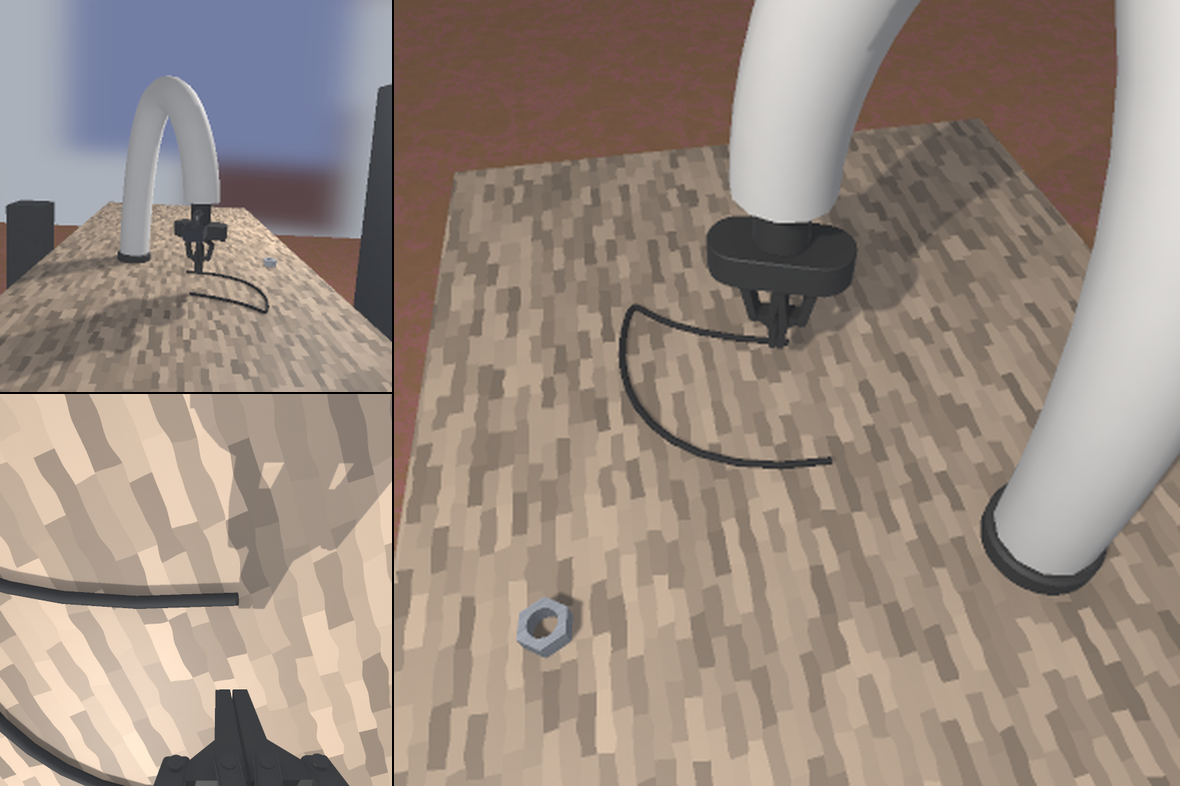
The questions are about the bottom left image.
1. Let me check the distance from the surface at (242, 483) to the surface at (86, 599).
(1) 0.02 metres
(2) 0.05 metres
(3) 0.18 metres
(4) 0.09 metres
(4) 0.09 metres
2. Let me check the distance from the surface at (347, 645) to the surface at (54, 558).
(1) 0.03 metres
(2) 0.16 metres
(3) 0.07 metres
(2) 0.16 metres
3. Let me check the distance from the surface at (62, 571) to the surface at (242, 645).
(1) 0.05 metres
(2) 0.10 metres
(2) 0.10 metres
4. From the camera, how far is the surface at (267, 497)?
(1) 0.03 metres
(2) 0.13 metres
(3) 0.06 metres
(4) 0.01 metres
(2) 0.13 metres
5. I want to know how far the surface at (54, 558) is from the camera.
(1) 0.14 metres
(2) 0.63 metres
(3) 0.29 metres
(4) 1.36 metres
(1) 0.14 metres
